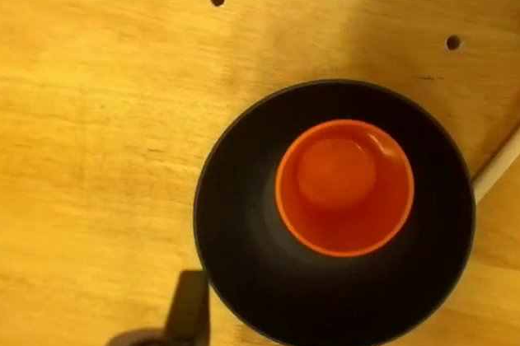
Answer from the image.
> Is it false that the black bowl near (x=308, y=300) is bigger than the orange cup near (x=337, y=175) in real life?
No.
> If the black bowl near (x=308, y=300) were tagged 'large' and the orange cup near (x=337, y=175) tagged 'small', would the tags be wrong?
No.
